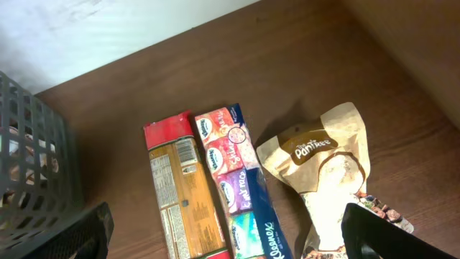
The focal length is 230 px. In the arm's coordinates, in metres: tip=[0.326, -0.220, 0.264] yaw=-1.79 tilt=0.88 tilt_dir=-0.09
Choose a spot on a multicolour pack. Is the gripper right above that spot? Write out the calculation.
Multicolour pack: at (256, 233)
Where the gripper would land: (254, 230)
Error right in the picture: about 0.002 m
Error up in the picture: about -0.004 m
Picture right, in the arm's axes = (cos(yaw), sin(yaw)) = (cos(-1.79), sin(-1.79)) = (-0.217, -0.976)
Picture up, in the arm's axes = (-sin(yaw), cos(yaw)) = (0.976, -0.217)
Move = error right * picture right + error up * picture up = 0.002 * (-0.217, -0.976) + (-0.004) * (0.976, -0.217) = (-0.004, -0.001) m
Target = tip + move = (0.326, -0.220) + (-0.004, -0.001) = (0.322, -0.221) m
Length of the move = sqrt((-0.004)^2 + (-0.001)^2) = 0.004 m
Lined up (within 0.02 m)? 0.004 < 0.02, so yes
